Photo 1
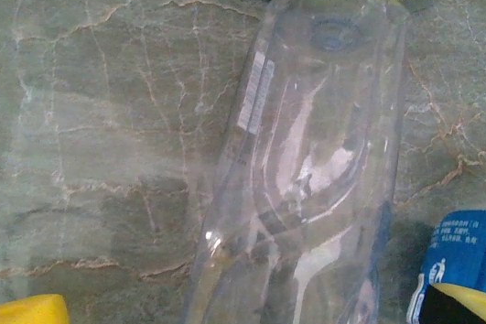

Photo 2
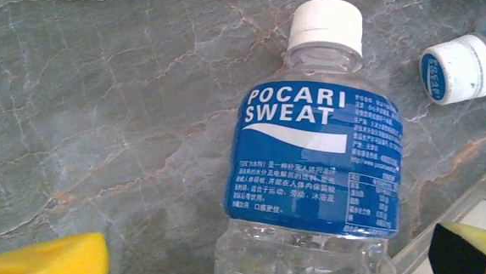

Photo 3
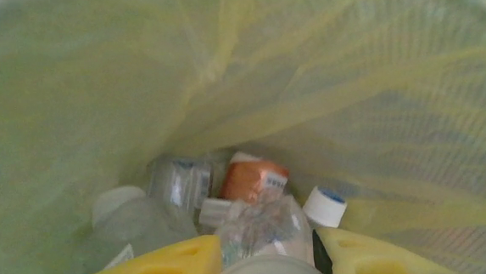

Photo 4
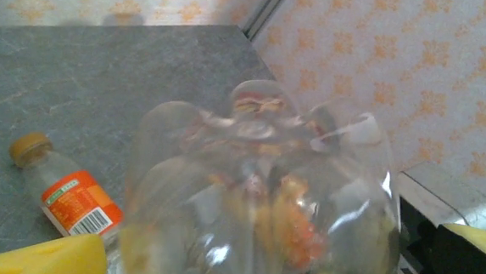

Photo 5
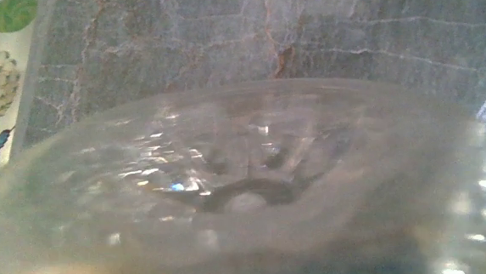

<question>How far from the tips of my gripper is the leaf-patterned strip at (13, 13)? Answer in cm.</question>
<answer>10.0</answer>
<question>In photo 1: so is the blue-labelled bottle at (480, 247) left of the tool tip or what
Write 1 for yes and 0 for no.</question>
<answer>0</answer>
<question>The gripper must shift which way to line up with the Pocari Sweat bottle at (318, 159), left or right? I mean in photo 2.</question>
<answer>right</answer>
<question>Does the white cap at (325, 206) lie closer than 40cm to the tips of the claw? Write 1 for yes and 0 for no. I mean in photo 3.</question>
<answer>1</answer>
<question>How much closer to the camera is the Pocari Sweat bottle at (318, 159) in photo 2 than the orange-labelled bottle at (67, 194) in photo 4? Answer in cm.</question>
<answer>24.8</answer>
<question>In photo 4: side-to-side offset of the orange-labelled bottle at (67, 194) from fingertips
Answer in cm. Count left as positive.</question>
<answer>20.9</answer>
